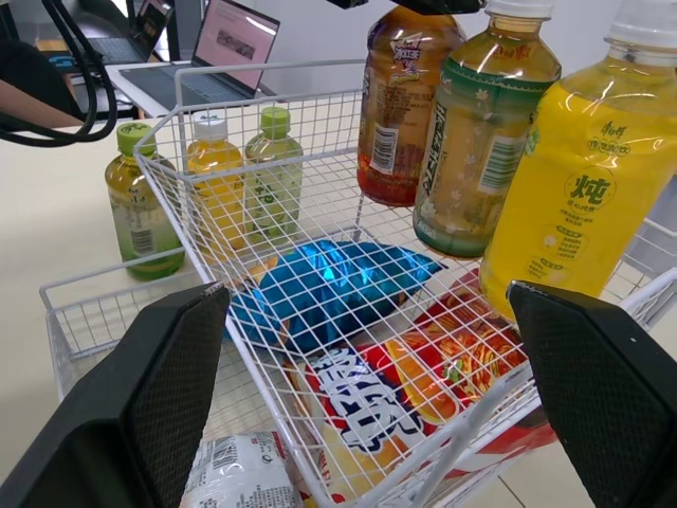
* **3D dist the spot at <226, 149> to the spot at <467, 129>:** 0.24 m
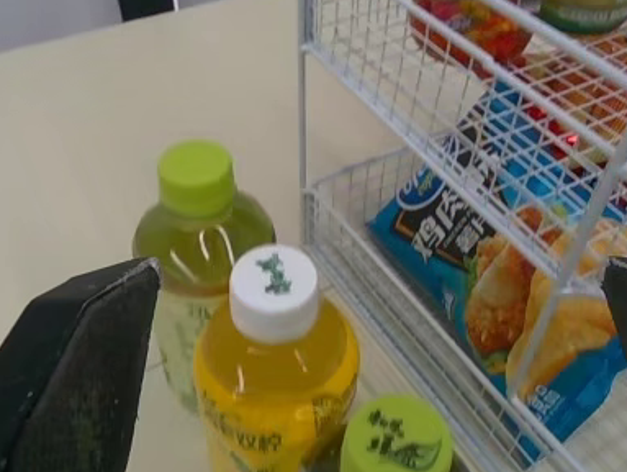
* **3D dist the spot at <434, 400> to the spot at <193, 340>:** 0.14 m
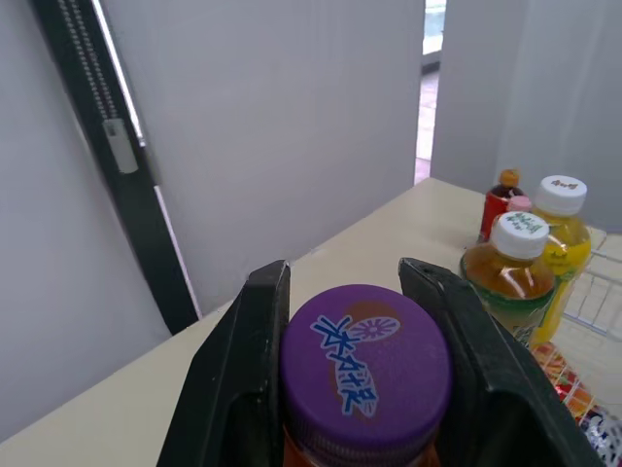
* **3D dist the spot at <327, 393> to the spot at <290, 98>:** 0.71 m
